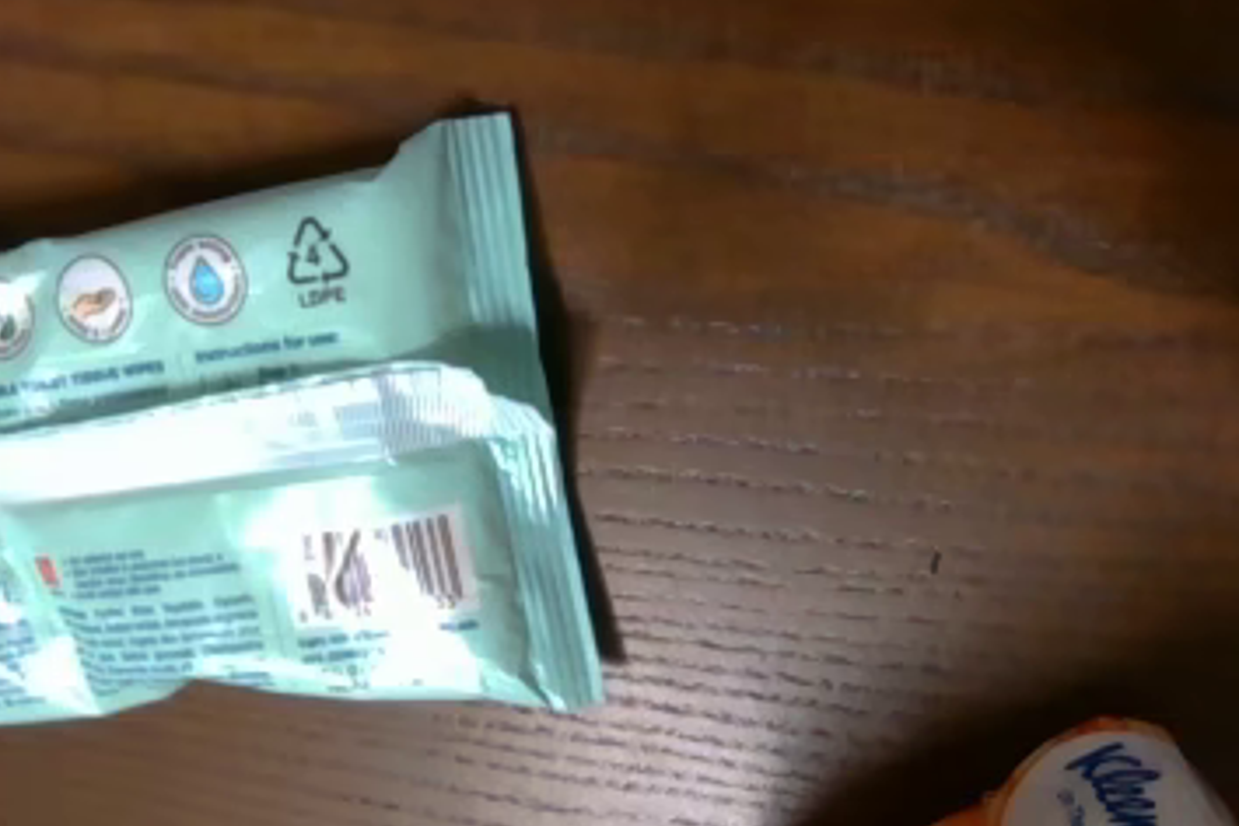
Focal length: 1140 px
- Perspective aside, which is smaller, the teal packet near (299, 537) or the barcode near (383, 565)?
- the barcode
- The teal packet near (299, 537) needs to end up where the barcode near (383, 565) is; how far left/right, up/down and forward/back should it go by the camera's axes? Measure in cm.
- right: 1.3 cm, down: 0.4 cm, back: 0.1 cm
